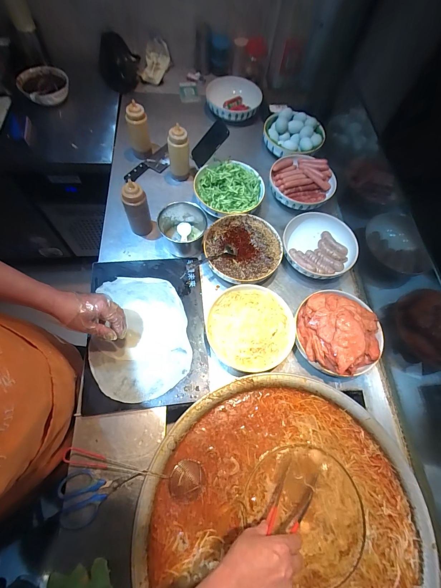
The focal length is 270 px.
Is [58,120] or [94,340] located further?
[58,120]

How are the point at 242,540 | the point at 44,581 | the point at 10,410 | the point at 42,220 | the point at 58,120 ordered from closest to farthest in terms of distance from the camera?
the point at 10,410
the point at 242,540
the point at 44,581
the point at 58,120
the point at 42,220

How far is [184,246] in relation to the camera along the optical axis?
0.834 meters

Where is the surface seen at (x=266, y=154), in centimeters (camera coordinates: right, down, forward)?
(17.8, -53.3, 104.0)

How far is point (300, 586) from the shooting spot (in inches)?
20.01

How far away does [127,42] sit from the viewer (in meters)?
1.074

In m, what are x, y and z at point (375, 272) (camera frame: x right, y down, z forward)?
(0.513, -0.071, 0.898)

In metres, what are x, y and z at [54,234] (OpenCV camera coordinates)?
(-0.788, -0.284, 1.291)

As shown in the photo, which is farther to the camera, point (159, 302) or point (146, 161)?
point (146, 161)

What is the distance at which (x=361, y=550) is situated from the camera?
21.06 inches

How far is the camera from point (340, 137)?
1071 millimetres

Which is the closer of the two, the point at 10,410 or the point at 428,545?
the point at 10,410

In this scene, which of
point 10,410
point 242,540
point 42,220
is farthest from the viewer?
point 42,220

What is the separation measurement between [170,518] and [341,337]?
0.522 m

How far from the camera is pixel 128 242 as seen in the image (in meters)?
0.834

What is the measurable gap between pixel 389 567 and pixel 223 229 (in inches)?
33.74

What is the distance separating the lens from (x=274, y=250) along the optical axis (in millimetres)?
807

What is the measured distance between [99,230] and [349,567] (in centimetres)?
140.8

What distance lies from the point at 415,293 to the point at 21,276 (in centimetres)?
94.0

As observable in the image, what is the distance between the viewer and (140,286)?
75.3 cm

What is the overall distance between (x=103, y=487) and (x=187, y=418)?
0.222 m

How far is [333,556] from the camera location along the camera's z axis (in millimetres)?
530

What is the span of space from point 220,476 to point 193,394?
17.5 cm
